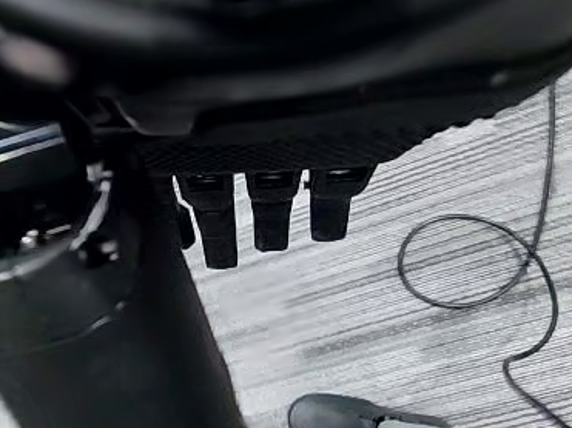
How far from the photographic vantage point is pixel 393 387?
59.5 cm

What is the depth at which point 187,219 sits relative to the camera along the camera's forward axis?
13.5cm

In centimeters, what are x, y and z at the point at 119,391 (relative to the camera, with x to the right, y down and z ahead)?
(-2.4, 2.5, 6.1)

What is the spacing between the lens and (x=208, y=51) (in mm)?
50

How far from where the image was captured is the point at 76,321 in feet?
0.184

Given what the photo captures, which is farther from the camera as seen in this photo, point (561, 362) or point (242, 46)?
point (561, 362)

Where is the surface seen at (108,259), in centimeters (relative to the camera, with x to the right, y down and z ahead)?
(-2.3, 0.6, 5.7)

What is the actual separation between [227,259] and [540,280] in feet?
1.823

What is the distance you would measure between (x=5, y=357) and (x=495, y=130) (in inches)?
27.71

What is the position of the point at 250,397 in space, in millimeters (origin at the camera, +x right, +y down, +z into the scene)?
(-47, 247, 602)

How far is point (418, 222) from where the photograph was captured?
652 millimetres

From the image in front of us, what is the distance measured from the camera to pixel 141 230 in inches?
2.48

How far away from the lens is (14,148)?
5.5 cm

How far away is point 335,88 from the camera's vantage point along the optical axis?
0.058 meters

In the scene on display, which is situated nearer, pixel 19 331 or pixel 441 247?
pixel 19 331

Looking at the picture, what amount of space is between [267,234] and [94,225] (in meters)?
0.113

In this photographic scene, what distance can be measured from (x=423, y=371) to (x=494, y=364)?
0.269 feet

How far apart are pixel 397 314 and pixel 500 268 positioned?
137mm

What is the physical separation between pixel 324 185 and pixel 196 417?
0.225 feet

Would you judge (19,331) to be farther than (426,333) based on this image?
No

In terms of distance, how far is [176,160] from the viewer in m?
0.072
